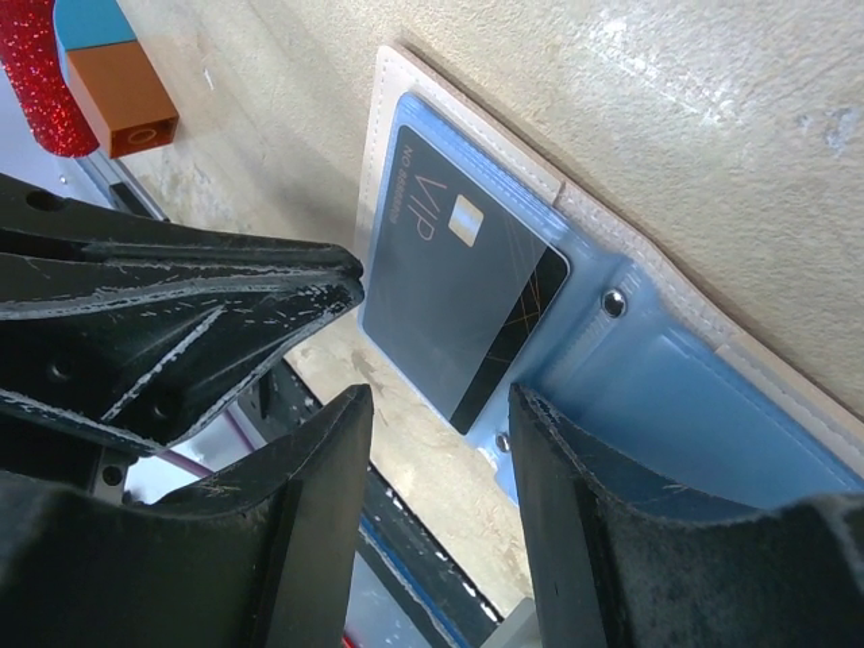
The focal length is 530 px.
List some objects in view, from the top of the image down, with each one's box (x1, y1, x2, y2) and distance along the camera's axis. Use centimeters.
red glitter object: [0, 0, 99, 157], 28.6 cm
brown box: [66, 42, 178, 158], 23.8 cm
blue wallet: [360, 93, 864, 508], 13.2 cm
black card: [362, 126, 568, 433], 13.8 cm

